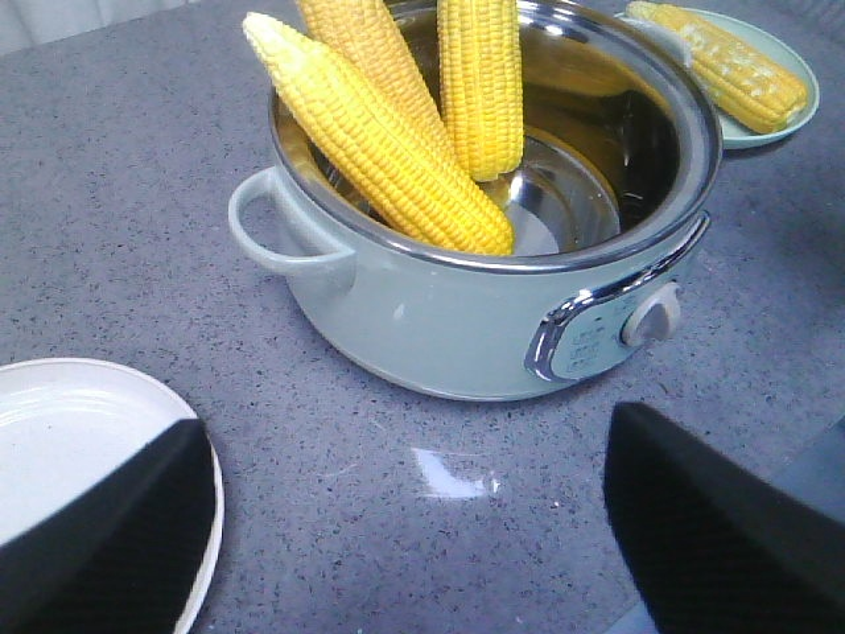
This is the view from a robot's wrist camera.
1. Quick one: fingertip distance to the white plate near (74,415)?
about 31.1 cm
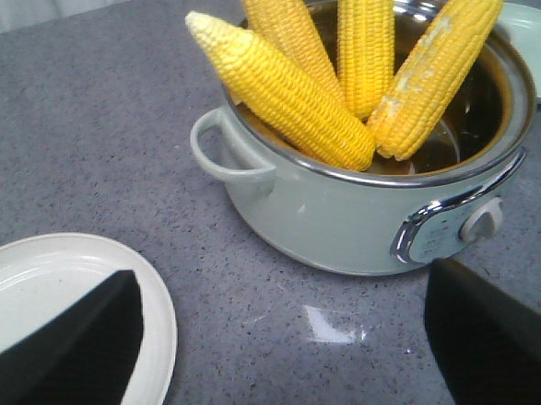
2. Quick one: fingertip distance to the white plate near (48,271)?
about 31.8 cm
